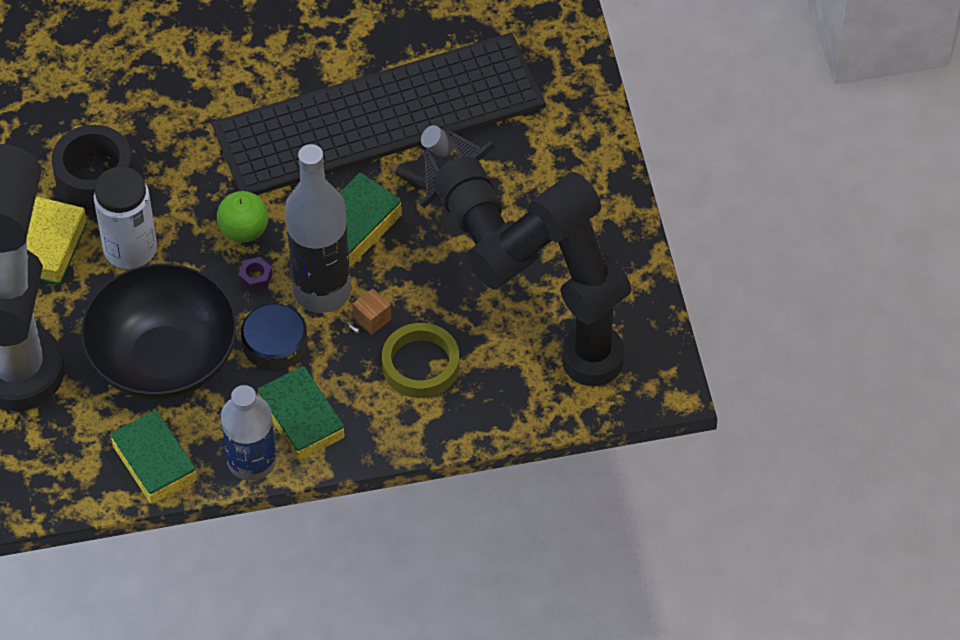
Seen from the camera, the sponge located at column 302, row 413 lies at a depth of 4.1 m.
Seen from the camera, the bowl located at column 159, row 331 lies at a depth of 4.2 m.
Seen from the camera, the point at column 270, row 343 lies at a depth of 4.1 m.
Seen from the camera, the bottle located at column 317, row 237 lies at a depth of 4.1 m.
Seen from the camera, the point at column 293, row 101 lies at a depth of 4.4 m.
Seen from the camera, the point at column 540, row 237 lies at a depth of 4.0 m.
